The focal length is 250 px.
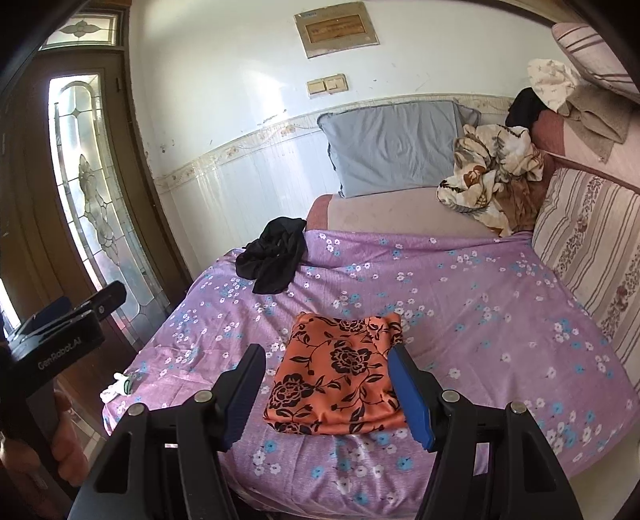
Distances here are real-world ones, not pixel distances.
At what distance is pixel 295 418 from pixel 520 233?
914 mm

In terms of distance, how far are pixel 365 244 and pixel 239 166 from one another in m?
0.748

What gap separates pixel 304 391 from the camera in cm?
36.3

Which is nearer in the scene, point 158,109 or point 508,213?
point 508,213

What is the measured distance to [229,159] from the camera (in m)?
1.048

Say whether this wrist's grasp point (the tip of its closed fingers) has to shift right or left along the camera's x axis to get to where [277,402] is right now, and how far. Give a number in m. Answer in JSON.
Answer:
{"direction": "left", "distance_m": 0.075}

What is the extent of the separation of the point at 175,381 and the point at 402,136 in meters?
1.093

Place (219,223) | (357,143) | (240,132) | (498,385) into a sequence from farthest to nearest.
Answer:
1. (219,223)
2. (240,132)
3. (357,143)
4. (498,385)

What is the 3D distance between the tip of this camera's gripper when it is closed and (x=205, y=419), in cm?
7.5

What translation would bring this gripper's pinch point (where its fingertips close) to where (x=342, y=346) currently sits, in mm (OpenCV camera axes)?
(33, 85, 318)

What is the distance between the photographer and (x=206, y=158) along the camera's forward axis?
3.464 ft

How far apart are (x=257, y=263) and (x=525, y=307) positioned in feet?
2.730

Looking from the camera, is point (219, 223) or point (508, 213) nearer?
point (508, 213)

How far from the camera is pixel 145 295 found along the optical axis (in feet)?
3.337

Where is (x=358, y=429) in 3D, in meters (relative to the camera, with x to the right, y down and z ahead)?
(0.051, 0.220, 0.316)

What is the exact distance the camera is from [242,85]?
843 millimetres

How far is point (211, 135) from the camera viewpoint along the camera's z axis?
3.238 feet

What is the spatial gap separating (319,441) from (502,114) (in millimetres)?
1345

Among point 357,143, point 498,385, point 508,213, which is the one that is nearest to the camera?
point 498,385

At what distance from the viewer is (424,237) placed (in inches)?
29.96

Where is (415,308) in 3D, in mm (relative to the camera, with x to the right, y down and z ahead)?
(224, 67, 576)

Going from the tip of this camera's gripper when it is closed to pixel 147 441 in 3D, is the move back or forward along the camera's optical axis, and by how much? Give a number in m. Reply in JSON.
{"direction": "back", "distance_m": 0.077}

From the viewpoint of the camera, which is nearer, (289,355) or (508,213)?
(289,355)

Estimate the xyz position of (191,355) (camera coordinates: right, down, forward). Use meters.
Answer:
(-0.362, 0.203, 0.581)

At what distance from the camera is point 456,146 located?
0.719 meters

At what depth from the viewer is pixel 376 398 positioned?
1.087 ft

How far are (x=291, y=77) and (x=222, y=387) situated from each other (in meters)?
1.197
